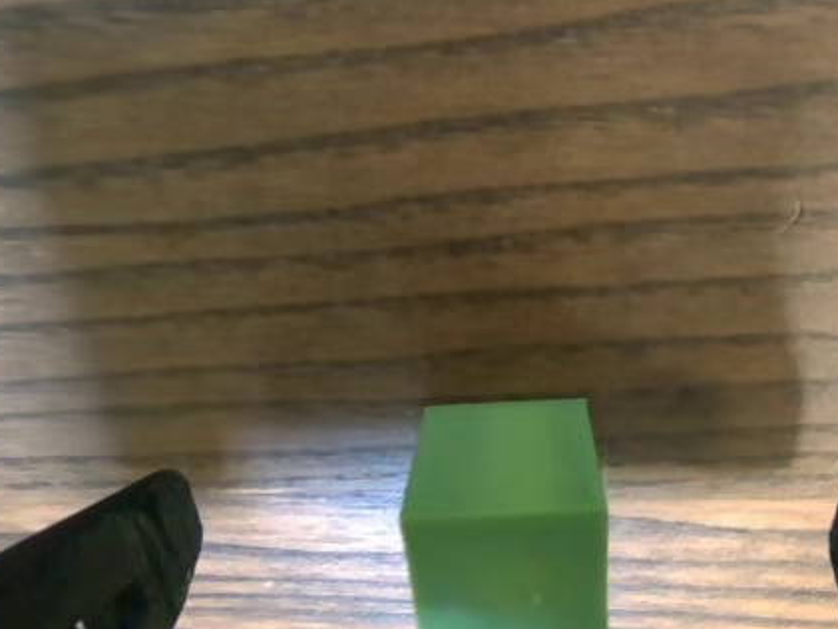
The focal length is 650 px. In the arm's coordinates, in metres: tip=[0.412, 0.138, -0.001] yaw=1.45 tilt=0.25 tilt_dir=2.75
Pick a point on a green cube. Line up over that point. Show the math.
Green cube: pixel (504, 524)
Going straight down, the gripper lands at: (517, 504)
Error right in the image: about -0.002 m
Error up in the image: about 0.007 m (measured in the arm's xy plane; from this camera angle, the point appears below the landing spot)
Image right, in the arm's axes = (cos(yaw), sin(yaw)) = (cos(1.45), sin(1.45)) = (0.121, 0.993)
Image up, in the arm's axes = (-sin(yaw), cos(yaw)) = (-0.993, 0.121)
Move = error right * image right + error up * image up = -0.002 * (0.121, 0.993) + 0.007 * (-0.993, 0.121) = (-0.007, -0.001) m
Target = tip + move = (0.412, 0.138) + (-0.007, -0.001) = (0.405, 0.137) m
Length of the move = sqrt((-0.007)^2 + (-0.001)^2) = 0.007 m
Lined up already (within 0.02 m)? 0.007 < 0.02, so yes
